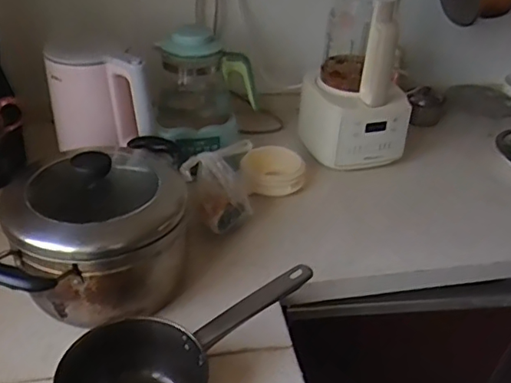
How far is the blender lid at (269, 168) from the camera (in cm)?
102.6
